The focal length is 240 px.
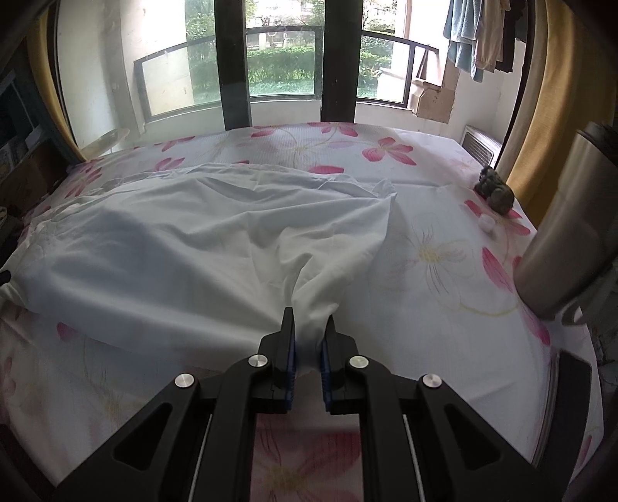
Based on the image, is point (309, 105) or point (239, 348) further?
point (309, 105)

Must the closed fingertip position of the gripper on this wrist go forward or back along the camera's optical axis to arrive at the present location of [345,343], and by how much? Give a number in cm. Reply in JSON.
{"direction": "back", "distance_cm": 4.3}

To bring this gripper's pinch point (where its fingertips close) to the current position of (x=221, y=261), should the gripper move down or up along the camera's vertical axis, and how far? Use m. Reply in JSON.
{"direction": "up", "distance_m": 0.033}

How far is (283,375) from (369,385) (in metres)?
0.03

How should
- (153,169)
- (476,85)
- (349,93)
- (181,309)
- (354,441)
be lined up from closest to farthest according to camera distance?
(354,441)
(181,309)
(153,169)
(349,93)
(476,85)

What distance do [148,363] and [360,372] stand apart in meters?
0.14

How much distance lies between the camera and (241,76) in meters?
0.41

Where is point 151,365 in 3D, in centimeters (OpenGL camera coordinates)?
(-10.5, -7.4, -12.2)

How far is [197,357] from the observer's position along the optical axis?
116 mm

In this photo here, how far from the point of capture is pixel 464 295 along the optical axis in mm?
159

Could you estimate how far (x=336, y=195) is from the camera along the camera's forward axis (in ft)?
0.68

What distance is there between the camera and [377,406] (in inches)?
2.14

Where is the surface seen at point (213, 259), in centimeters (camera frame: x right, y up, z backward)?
(-6.6, -0.3, -15.8)

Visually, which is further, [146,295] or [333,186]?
[333,186]

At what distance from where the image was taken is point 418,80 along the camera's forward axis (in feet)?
4.54

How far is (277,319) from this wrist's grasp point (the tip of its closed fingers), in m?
0.02

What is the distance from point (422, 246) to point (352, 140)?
0.797 feet

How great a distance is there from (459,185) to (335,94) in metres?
0.34

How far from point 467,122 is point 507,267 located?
7.088ft

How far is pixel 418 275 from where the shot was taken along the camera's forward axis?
0.17 metres

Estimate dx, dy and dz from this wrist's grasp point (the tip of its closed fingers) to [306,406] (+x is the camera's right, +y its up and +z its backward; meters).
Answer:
(-0.002, -0.048, 0.015)

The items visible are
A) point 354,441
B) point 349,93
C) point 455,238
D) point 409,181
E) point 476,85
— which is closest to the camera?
point 354,441

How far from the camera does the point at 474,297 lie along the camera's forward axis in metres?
0.16

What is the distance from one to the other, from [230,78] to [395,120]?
5.655 ft

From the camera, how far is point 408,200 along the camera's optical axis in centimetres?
24.1

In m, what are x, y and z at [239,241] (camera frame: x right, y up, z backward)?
(-0.051, 0.011, -0.173)

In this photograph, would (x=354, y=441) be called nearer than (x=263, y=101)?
Yes
